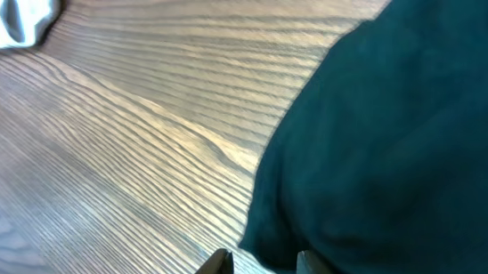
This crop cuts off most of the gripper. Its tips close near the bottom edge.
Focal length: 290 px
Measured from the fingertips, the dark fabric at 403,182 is 93 millimeters away.
